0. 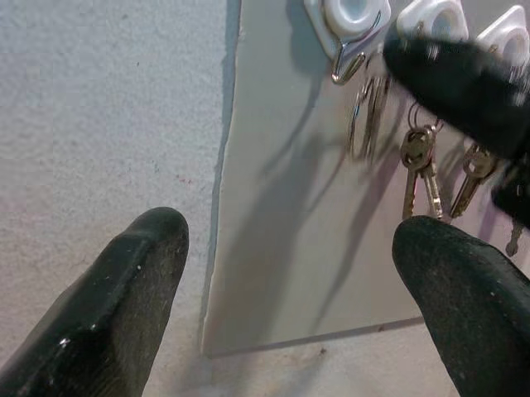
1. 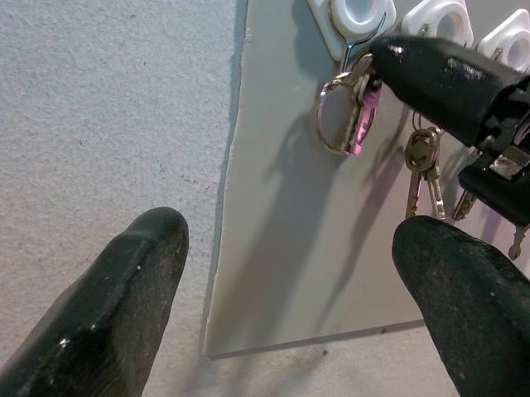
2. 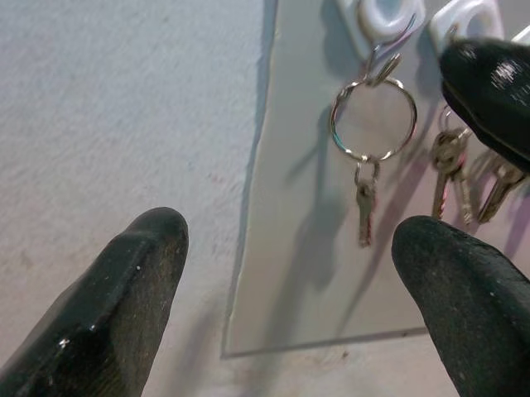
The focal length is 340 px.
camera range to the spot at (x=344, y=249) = 196 mm.
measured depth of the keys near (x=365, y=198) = 188 mm.
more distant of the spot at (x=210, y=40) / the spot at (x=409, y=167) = The spot at (x=409, y=167).
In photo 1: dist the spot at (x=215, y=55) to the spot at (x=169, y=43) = 19 mm.
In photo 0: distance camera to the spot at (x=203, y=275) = 177 mm.
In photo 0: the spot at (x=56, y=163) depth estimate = 134 mm.
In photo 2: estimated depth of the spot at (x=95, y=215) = 148 mm.
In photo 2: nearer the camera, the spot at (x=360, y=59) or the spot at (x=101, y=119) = The spot at (x=101, y=119).
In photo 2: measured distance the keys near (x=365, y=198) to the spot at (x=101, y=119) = 137 mm.
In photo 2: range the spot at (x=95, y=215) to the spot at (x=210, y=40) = 91 mm.
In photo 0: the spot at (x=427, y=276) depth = 84 mm.
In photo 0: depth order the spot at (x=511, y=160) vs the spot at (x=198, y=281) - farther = The spot at (x=198, y=281).
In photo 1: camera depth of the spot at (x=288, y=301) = 202 mm.
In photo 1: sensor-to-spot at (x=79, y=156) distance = 136 mm.
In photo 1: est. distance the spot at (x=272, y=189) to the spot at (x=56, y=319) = 126 mm.
